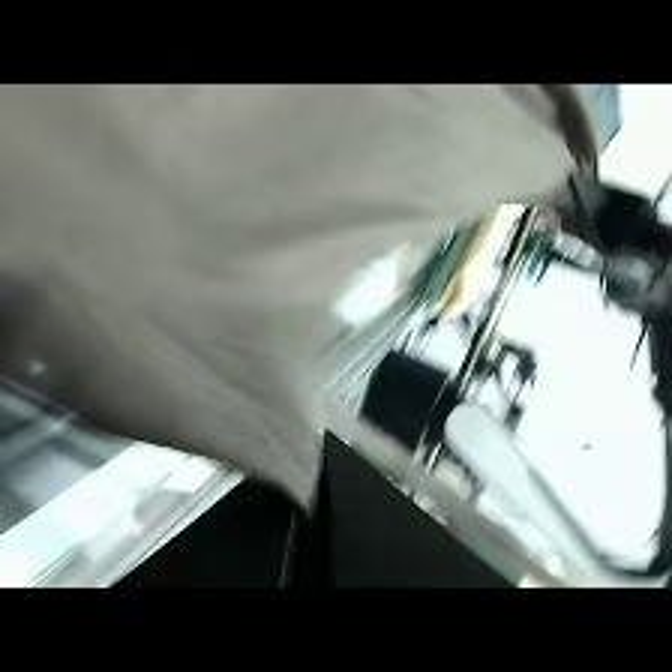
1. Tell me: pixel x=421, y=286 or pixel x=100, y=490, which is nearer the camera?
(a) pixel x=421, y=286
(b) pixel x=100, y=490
b
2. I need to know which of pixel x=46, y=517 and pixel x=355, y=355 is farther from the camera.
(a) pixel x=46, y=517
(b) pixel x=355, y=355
b
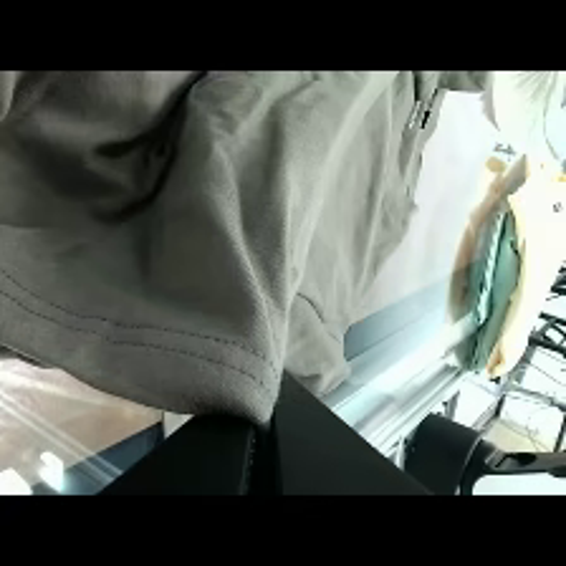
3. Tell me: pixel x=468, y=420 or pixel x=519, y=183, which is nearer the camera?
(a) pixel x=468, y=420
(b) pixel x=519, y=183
b
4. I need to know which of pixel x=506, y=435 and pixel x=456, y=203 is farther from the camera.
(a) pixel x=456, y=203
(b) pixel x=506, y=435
b
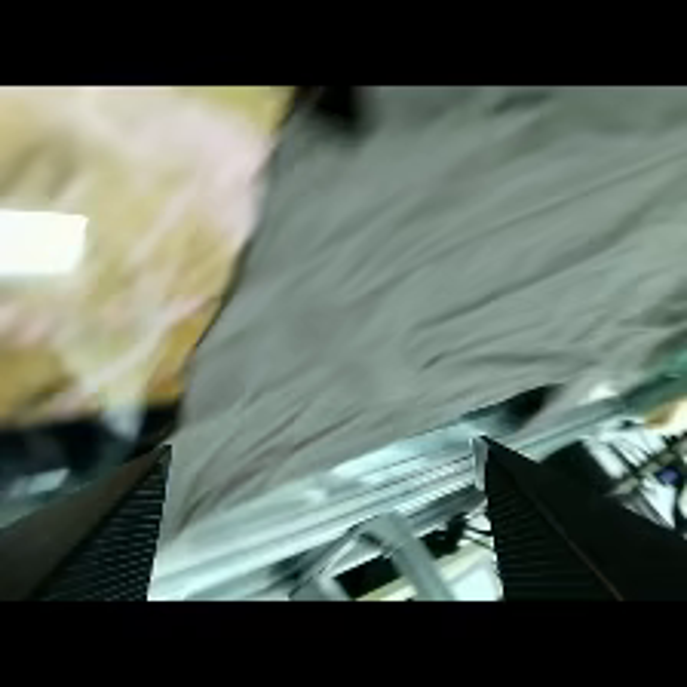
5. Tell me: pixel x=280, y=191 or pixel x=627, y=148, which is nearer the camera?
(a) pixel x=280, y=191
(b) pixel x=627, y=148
a
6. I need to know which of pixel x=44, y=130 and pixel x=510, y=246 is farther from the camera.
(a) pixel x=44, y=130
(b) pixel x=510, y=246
b
